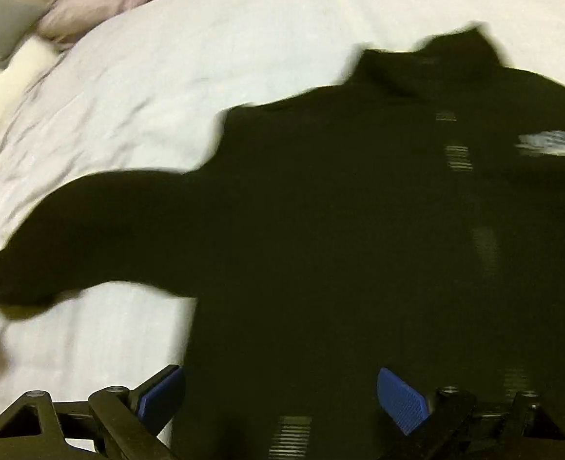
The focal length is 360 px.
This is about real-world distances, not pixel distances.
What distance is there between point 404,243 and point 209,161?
9.15 inches

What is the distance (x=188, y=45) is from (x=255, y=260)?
1.826 feet

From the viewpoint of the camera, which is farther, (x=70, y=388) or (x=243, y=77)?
(x=243, y=77)

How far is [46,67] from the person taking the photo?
1026 millimetres

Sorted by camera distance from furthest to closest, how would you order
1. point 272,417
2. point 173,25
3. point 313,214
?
1. point 173,25
2. point 313,214
3. point 272,417

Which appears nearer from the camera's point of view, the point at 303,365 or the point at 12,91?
the point at 303,365

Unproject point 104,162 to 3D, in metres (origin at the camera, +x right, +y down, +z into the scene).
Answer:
(-0.267, -0.109, 0.499)

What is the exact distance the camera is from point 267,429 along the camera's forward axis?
0.215 m

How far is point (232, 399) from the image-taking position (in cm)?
23.3

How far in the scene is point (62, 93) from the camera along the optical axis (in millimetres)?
769

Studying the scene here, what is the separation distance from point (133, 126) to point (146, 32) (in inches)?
18.63

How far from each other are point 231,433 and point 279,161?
25.5 cm

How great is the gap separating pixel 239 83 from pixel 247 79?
0.014m

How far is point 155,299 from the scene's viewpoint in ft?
1.019

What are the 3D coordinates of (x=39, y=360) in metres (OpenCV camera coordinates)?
(-0.271, 0.134, 0.319)

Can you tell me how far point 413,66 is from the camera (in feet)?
1.268

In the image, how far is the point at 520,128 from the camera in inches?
11.85

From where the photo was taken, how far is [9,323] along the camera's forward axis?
0.356 metres

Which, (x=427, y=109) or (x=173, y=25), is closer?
(x=427, y=109)

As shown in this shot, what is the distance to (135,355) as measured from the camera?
0.282 meters

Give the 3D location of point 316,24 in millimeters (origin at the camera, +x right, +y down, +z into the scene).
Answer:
(57, -354, 551)

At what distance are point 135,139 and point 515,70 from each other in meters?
0.528

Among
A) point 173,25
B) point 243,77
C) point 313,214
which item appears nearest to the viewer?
point 313,214
